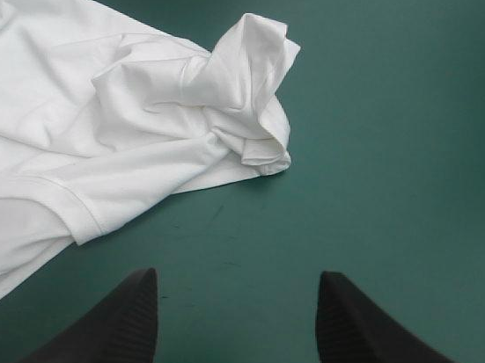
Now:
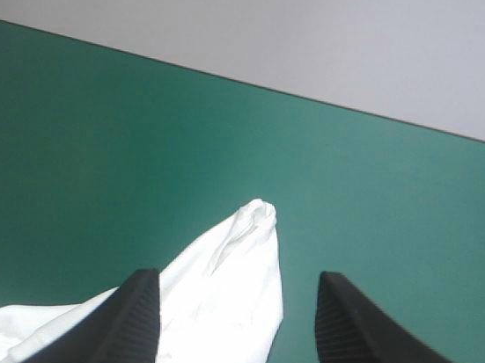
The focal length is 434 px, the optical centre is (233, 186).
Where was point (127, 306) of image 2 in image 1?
on the gripper
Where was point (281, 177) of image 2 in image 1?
out of view
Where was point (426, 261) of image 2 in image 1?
[436, 24]
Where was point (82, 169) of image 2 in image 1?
out of view
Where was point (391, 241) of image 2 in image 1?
[411, 10]
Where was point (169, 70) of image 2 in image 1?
out of view
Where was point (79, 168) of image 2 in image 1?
out of view
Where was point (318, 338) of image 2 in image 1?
on the gripper
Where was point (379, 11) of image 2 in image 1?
out of view
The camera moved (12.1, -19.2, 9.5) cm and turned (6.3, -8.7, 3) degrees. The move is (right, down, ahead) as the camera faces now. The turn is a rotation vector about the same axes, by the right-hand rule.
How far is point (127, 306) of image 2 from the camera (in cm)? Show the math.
Match in image 1: it moves with the camera, so can't triangulate
Depth by eye ≈ 9.5 cm
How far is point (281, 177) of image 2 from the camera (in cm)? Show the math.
Match in image 1: out of view, so can't triangulate
Depth by eye ≈ 38.3 cm
